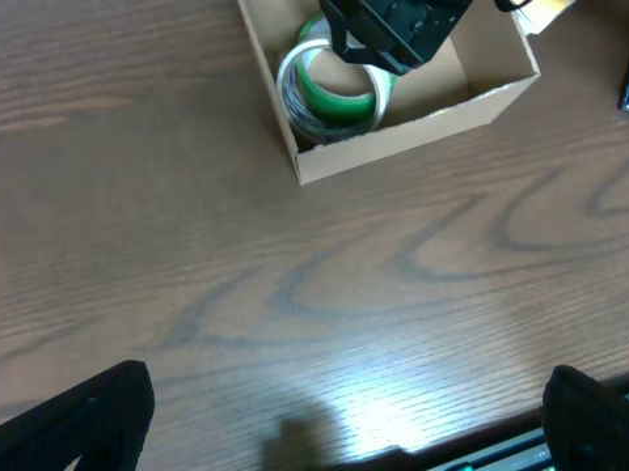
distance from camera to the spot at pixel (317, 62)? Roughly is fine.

41 centimeters

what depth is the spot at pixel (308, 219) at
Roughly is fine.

39 centimeters

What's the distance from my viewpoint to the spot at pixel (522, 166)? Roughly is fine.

39 centimeters

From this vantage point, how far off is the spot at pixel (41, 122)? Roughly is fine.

41 centimeters

